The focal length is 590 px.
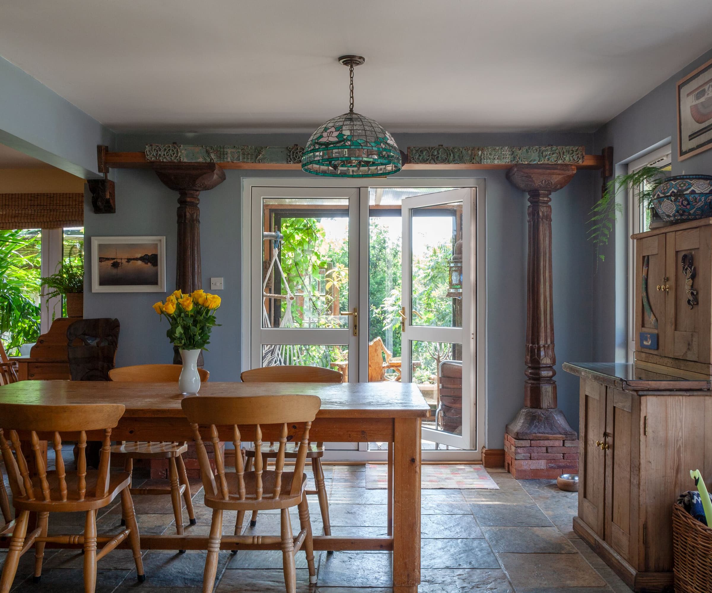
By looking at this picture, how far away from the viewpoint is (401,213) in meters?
4.89

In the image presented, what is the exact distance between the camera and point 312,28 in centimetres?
277

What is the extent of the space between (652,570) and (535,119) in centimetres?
292

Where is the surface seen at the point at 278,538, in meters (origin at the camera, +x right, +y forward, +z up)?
(-0.30, 2.28, -0.93)

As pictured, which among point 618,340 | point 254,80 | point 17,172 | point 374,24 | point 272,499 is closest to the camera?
point 272,499

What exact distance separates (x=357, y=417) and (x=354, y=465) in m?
2.27

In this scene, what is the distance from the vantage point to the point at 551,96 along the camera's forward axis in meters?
3.71

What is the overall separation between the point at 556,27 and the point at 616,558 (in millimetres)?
2444

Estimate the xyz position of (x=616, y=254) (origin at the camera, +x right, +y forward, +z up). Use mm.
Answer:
(1802, 4109, 289)

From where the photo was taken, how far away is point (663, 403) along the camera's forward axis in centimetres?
250

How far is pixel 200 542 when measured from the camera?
2549mm

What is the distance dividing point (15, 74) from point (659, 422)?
366 cm

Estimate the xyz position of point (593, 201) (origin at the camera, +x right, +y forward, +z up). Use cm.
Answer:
(179, 446, 71)

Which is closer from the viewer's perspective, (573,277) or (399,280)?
(573,277)

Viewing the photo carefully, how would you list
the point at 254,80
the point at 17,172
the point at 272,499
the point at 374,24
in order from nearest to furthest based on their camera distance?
1. the point at 272,499
2. the point at 374,24
3. the point at 254,80
4. the point at 17,172

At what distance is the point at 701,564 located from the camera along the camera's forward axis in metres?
2.22

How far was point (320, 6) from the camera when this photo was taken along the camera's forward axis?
2559 millimetres

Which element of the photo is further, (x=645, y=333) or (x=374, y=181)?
(x=374, y=181)

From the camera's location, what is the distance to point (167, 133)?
4.51 metres

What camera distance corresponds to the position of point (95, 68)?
3.28 m

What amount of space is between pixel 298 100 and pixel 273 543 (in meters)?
2.69

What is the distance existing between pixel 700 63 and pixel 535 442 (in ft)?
8.41

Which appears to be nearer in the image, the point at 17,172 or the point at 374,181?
the point at 374,181
